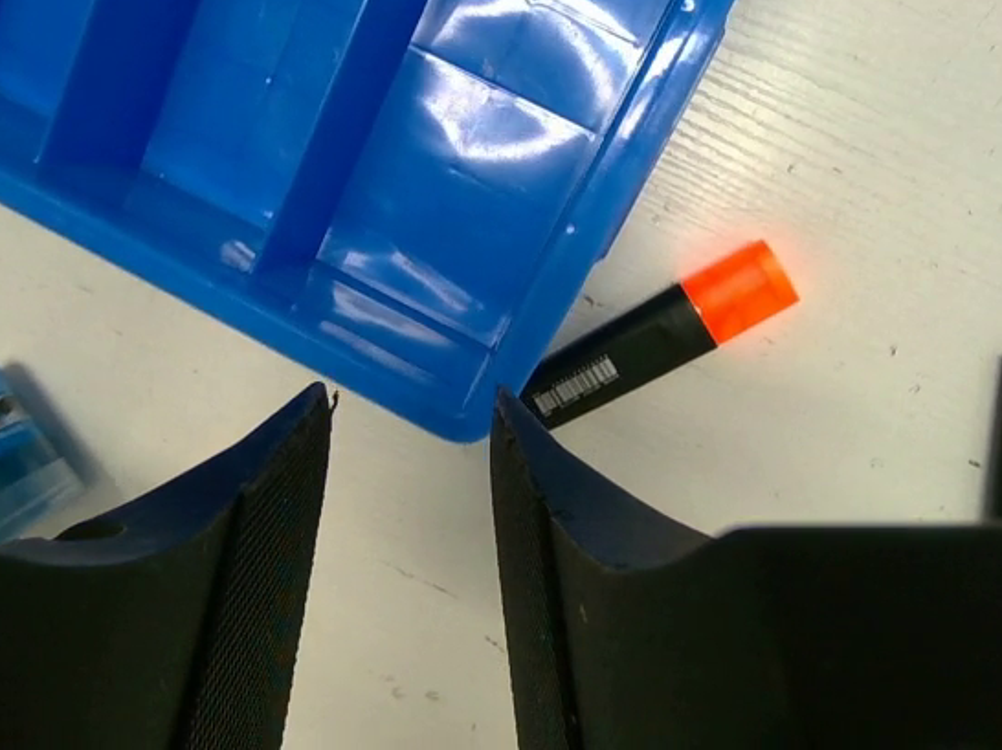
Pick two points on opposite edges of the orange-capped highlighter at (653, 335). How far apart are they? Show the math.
Real span ≈ 2.6 cm
Edges: (639, 309), (673, 370)
Apparent span = √((673 − 639)² + (370 − 309)²) = 70 px
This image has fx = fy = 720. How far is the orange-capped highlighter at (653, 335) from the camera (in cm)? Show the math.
Distance = focal length × real span ÷ apparent span = 720 × 2.6 ÷ 70 = 26.7 cm
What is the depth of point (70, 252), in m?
0.31
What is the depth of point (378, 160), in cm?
27.4
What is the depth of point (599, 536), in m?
0.07
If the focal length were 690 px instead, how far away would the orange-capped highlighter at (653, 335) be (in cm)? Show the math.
Distance = focal length × real span ÷ apparent span = 690 × 2.6 ÷ 70 = 25.6 cm
